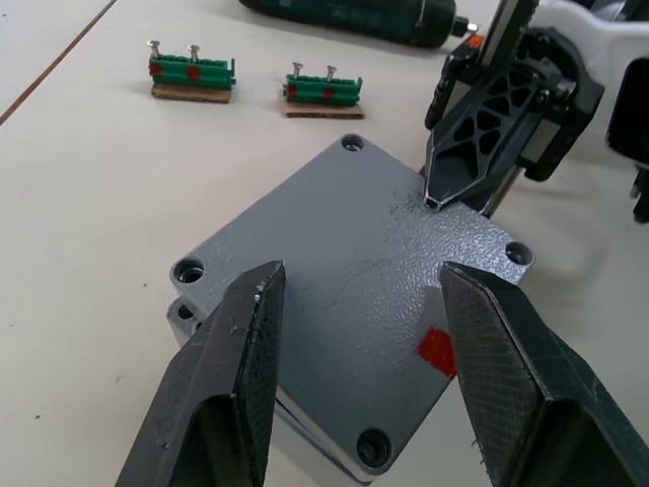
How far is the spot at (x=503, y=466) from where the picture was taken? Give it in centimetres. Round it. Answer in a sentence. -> The spot at (x=503, y=466) lies at roughly 7 centimeters from the camera.
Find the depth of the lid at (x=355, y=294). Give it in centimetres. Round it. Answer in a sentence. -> Judging by eye, the lid at (x=355, y=294) is 10 centimeters from the camera.
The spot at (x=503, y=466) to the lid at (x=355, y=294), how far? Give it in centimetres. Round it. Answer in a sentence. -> From the spot at (x=503, y=466) to the lid at (x=355, y=294) it is 5 centimeters.
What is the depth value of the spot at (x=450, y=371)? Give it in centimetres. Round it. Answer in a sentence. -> From the lens, the spot at (x=450, y=371) is about 9 centimeters away.
